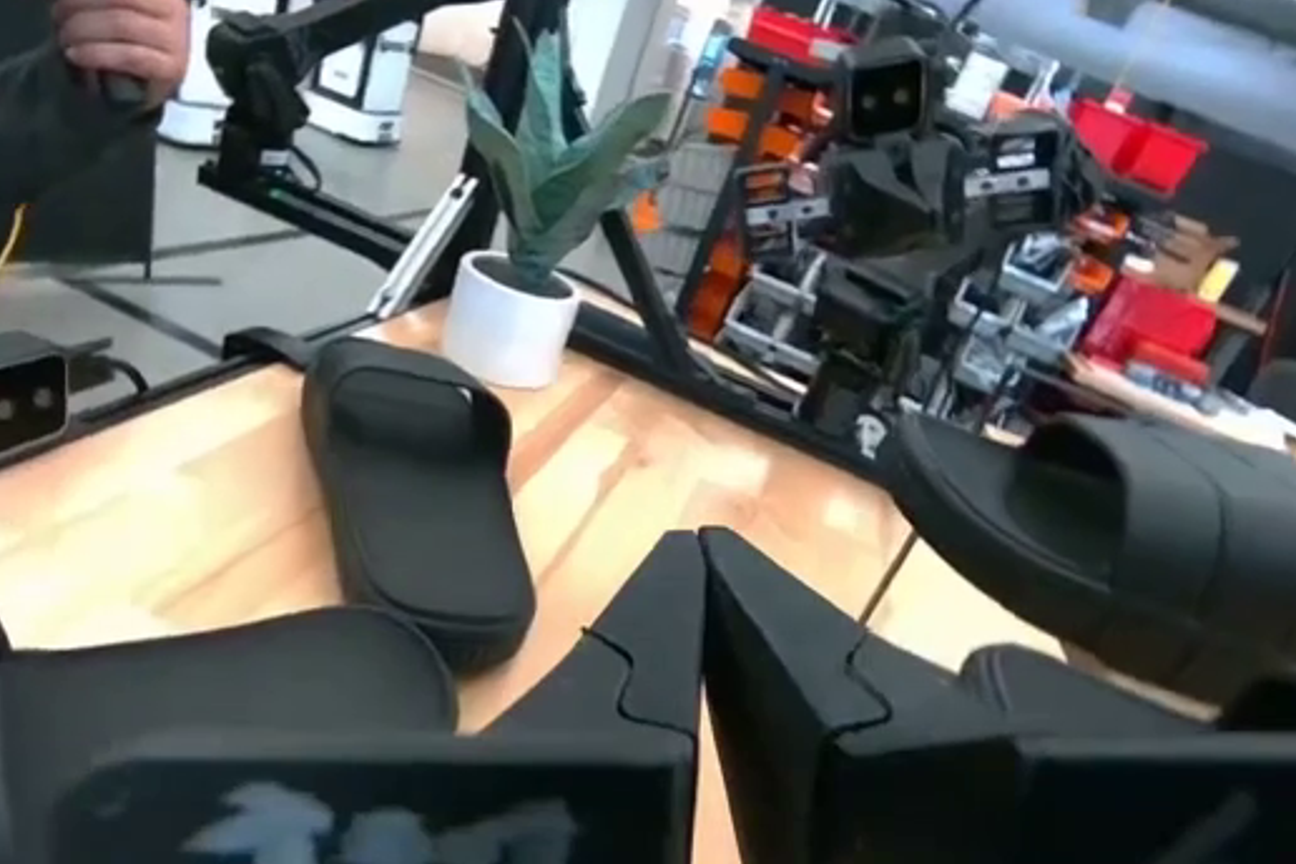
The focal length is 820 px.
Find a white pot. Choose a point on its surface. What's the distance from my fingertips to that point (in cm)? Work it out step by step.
Where the fingertips would meet: at (695, 559), depth ≈ 10.9 cm
White pot: at (508, 327), depth ≈ 58.7 cm
Ahead = object depth - fingertip depth = 58.7 - 10.9 = 47.8 cm
Right of the fingertips ≈ -8.8 cm
Down from the fingertips ≈ -8.6 cm
Total distance = sqrt(ahead^2 + right^2 + down^2) = sqrt(47.8^2 + (-8.8)^2 + (-8.6)^2) = 49.4 cm
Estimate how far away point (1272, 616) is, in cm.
20.8
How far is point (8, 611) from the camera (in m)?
0.297
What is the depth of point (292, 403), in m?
0.488
